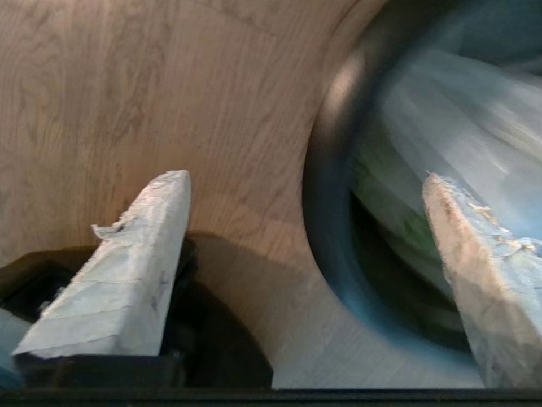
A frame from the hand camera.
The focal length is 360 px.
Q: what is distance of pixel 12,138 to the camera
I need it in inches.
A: It's 22.3 in away.
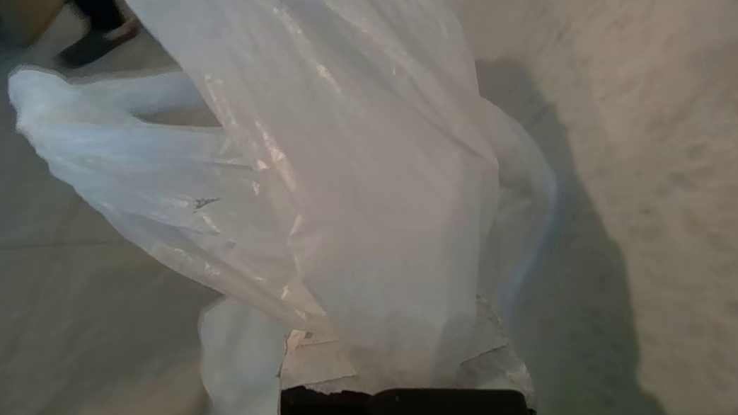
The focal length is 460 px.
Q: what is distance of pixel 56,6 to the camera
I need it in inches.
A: It's 61.3 in away.
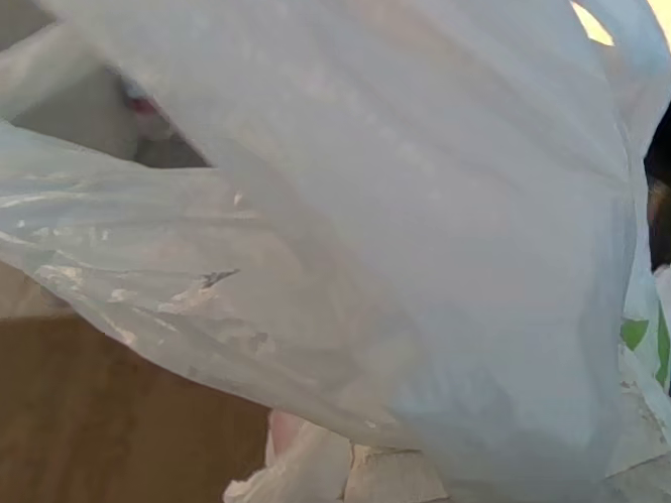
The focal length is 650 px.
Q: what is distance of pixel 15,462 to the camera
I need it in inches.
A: It's 33.7 in away.
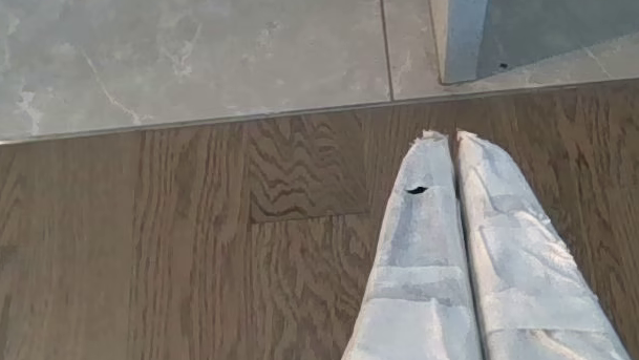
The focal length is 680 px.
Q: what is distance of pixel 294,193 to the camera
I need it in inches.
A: It's 30.5 in away.
